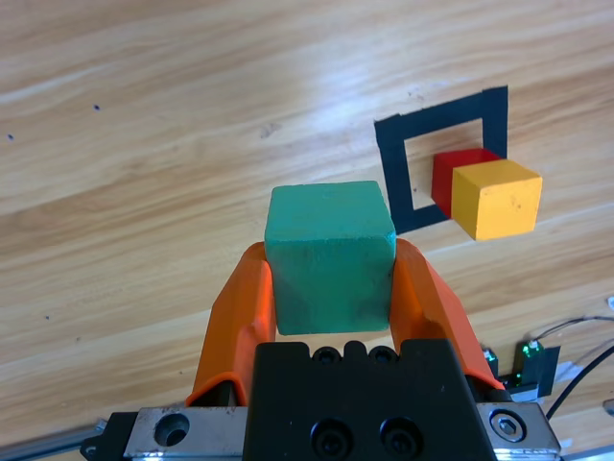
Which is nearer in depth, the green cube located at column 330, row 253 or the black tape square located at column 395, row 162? green cube
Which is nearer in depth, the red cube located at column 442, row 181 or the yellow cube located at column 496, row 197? yellow cube
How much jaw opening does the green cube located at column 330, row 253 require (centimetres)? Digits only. 4
